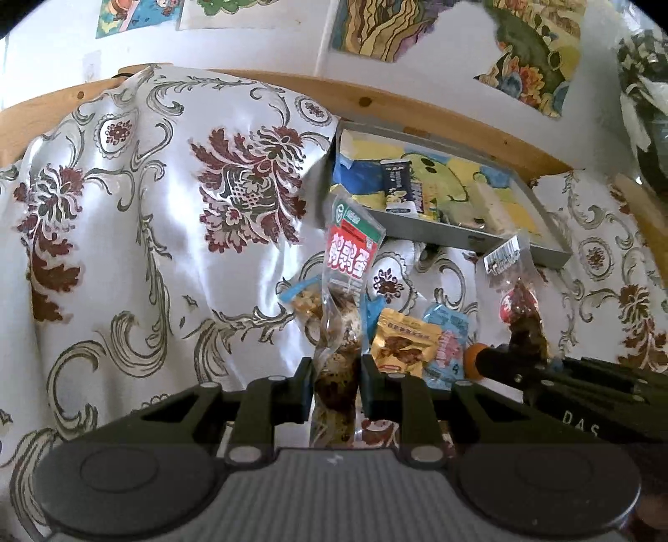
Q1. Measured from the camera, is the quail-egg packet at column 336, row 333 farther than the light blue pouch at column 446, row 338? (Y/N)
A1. N

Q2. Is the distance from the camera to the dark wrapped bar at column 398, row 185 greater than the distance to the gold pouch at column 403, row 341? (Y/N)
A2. Y

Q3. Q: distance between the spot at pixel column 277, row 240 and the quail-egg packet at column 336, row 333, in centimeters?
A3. About 17.8 cm

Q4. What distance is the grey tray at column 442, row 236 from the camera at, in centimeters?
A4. About 34.2 cm

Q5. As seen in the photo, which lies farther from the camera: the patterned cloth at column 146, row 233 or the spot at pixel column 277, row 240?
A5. The spot at pixel column 277, row 240

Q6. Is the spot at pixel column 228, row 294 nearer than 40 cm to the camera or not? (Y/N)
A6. Y

